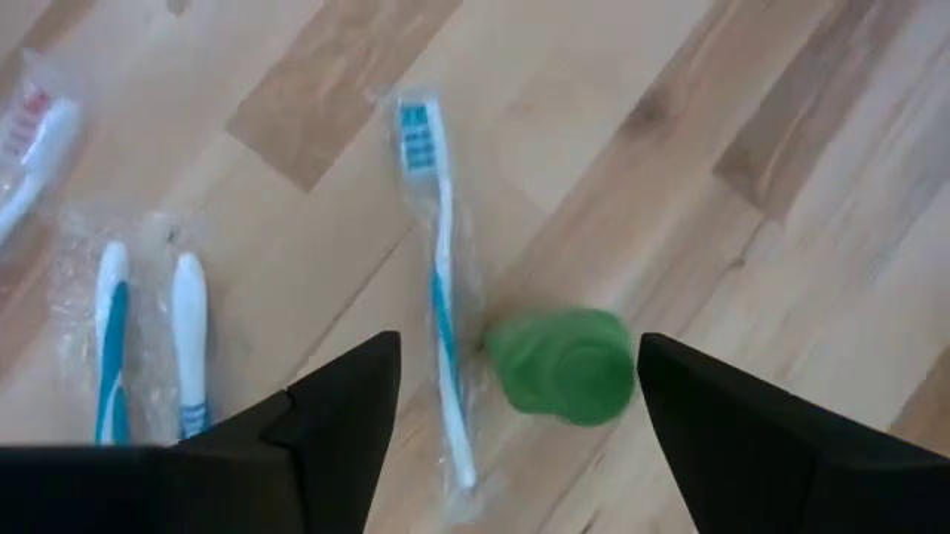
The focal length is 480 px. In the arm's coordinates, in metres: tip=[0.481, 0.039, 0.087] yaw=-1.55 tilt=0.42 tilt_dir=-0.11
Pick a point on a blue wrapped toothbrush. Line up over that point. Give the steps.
Blue wrapped toothbrush: at (440, 297)
Going straight down, the gripper lands at: (487, 326)
Gap right in the picture ≈ -0.021 m
Gap up in the picture ≈ 0.011 m
Picture right, in the arm's axes = (cos(yaw), sin(yaw)) = (cos(-1.55), sin(-1.55)) = (0.021, -1.000)
Picture up, in the arm's axes = (-sin(yaw), cos(yaw)) = (1.000, 0.021)
Move = gap right * picture right + gap up * picture up = -0.021 * (0.021, -1.000) + 0.011 * (1.000, 0.021) = (0.011, 0.021) m
New position = tip + move = (0.481, 0.039) + (0.011, 0.021) = (0.492, 0.060) m
Length of the move = sqrt(0.011^2 + 0.021^2) = 0.024 m
Already lined up (within 0.02 m)? 0.024 >= 0.02, so no
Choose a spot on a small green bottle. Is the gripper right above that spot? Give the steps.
Small green bottle: at (561, 365)
Going straight down, the gripper lands at: (487, 326)
Gap right in the picture ≈ 0.010 m
Gap up in the picture ≈ -0.004 m
Picture right, in the arm's axes = (cos(yaw), sin(yaw)) = (cos(-1.55), sin(-1.55)) = (0.021, -1.000)
Picture up, in the arm's axes = (-sin(yaw), cos(yaw)) = (1.000, 0.021)
Move = gap right * picture right + gap up * picture up = 0.010 * (0.021, -1.000) + (-0.004) * (1.000, 0.021) = (-0.004, -0.010) m
New position = tip + move = (0.481, 0.039) + (-0.004, -0.010) = (0.477, 0.029) m
Length of the move = sqrt((-0.004)^2 + (-0.010)^2) = 0.011 m
Lined up (within 0.02 m)? 0.011 < 0.02, so yes
